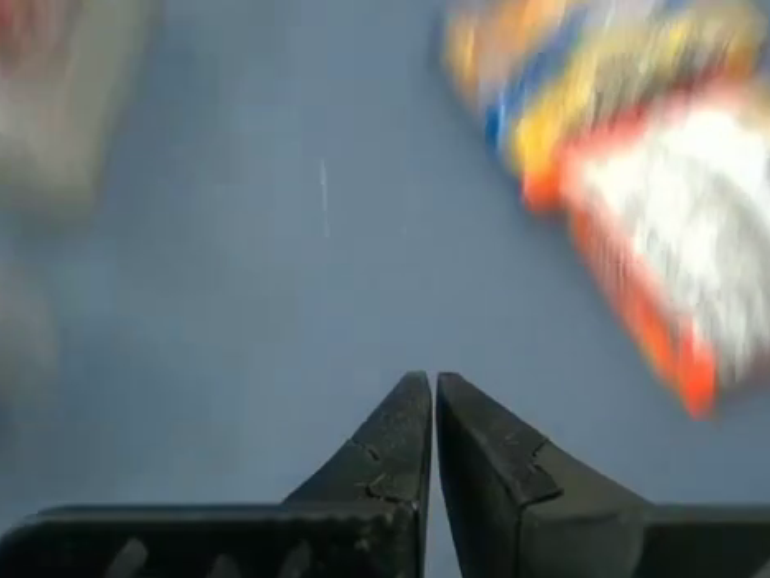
If a crop mistakenly cut the orange Maruchan ramen packet at (732,241) out of the photo, which half was removed, right or left?
Right
Should a planner that only sees the right half of the picture be able to grasp the orange Maruchan ramen packet at (732,241)?
Yes
A hand reaching in from which edge of the photo is more likely to knock the blue-yellow packet at (556,63), left or right?
Right
